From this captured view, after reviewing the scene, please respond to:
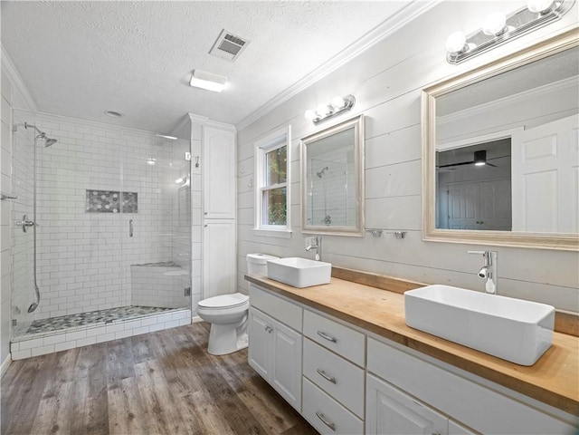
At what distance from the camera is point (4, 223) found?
2180 mm

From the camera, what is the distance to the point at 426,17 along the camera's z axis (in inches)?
63.2

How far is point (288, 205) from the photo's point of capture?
2752mm

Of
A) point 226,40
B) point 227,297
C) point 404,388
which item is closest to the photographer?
point 404,388

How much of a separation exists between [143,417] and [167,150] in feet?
9.93

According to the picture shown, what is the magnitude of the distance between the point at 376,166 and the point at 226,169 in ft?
7.34

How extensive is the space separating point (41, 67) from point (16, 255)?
161 cm

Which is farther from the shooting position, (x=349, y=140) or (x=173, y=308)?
(x=173, y=308)

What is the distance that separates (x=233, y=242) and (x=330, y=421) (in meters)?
2.53

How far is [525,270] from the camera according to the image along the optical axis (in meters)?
1.24

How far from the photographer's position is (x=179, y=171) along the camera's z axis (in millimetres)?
3680

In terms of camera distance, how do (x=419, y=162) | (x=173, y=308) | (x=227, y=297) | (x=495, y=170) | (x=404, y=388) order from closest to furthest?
(x=404, y=388)
(x=495, y=170)
(x=419, y=162)
(x=227, y=297)
(x=173, y=308)

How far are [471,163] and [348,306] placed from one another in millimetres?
949

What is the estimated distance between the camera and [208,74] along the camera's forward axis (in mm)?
2398

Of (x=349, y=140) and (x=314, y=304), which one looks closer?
(x=314, y=304)

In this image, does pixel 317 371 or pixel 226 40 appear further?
pixel 226 40

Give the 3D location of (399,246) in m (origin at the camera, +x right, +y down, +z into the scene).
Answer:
(0.67, 0.18, 1.74)

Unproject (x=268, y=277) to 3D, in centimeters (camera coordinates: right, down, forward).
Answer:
(-16, 45, 212)

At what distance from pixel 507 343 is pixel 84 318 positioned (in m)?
3.92

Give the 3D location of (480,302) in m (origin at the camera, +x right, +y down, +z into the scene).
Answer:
(0.85, 0.38, 1.26)

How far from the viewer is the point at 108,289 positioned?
3639mm

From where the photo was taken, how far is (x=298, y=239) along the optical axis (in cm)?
262

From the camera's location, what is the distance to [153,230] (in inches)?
155
